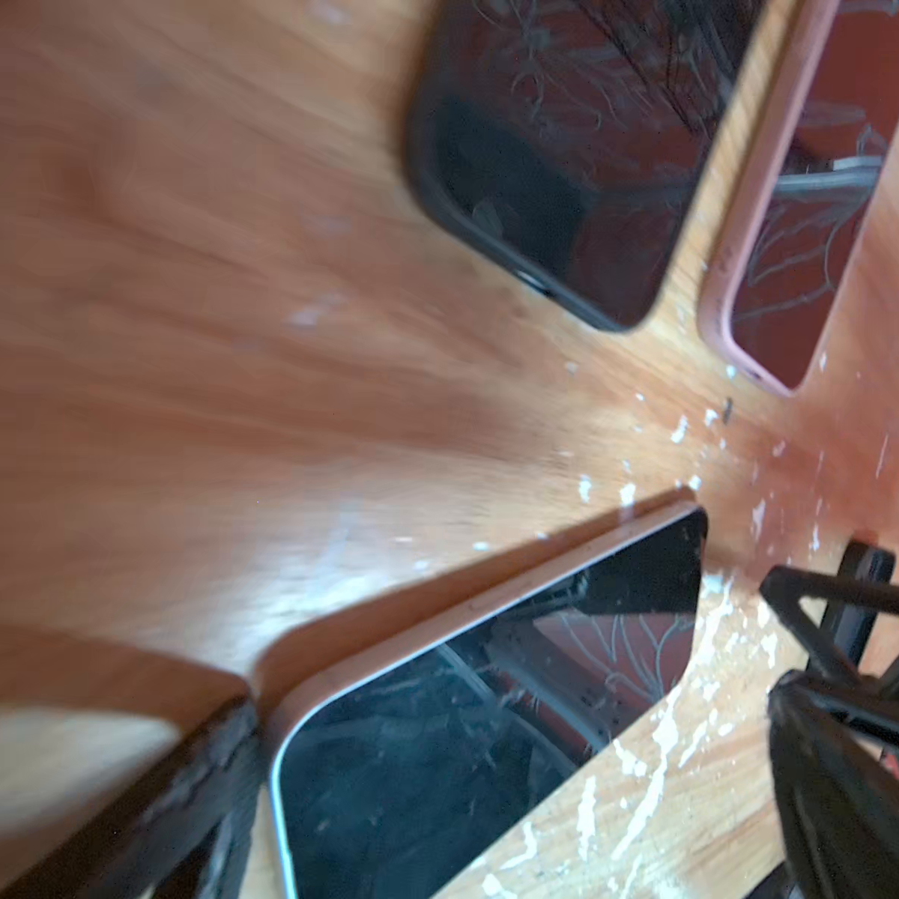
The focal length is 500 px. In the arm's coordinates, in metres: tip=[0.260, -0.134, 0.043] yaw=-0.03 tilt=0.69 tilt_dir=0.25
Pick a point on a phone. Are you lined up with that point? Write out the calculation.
Phone: at (428, 738)
Going straight down, the gripper lands at: (436, 653)
Gap right in the image ≈ -0.003 m
Gap up in the image ≈ -0.020 m
Image right, in the arm's axes = (cos(yaw), sin(yaw)) = (cos(-0.03), sin(-0.03)) = (1.000, -0.030)
Image up, in the arm's axes = (-sin(yaw), cos(yaw)) = (0.030, 1.000)
Move = gap right × image right + gap up × image up = -0.003 × (1.000, -0.030) + (-0.020) × (0.030, 1.000) = (-0.004, -0.020) m
Target = tip + move = (0.260, -0.134) + (-0.004, -0.020) = (0.256, -0.154) m
Distance to move = √((-0.004)² + (-0.020)²) = 0.02040 m
Lined up (within 0.02 m)? 0.02040 ≥ 0.02, so no
